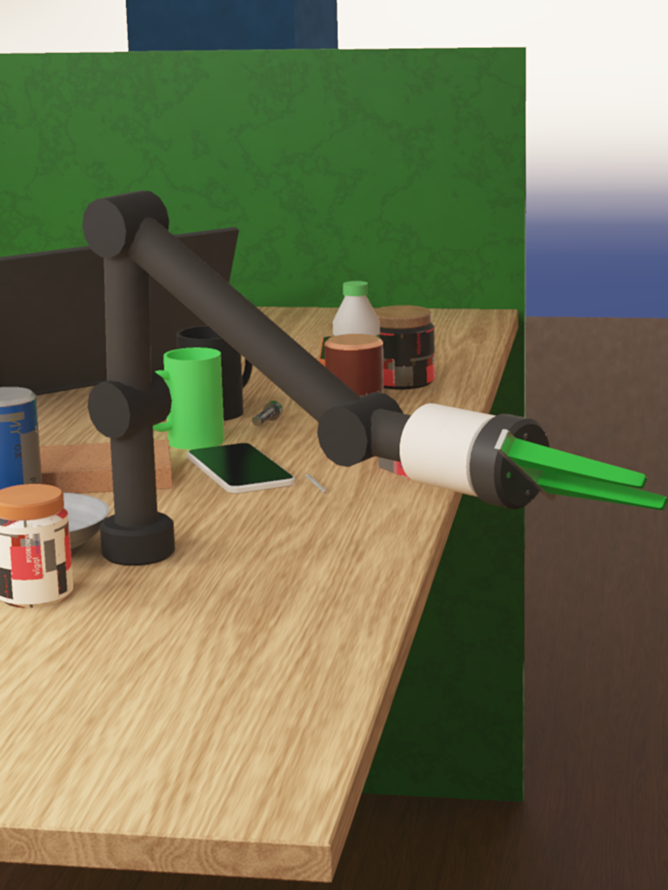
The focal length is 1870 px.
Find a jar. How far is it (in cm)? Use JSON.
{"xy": [34, 547], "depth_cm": 164.5}
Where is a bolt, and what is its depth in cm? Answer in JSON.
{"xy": [269, 413], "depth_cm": 223.3}
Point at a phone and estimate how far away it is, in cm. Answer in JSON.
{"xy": [240, 468], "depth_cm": 203.9}
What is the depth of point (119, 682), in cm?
150.1
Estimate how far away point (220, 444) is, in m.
2.159
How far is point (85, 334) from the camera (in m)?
2.381
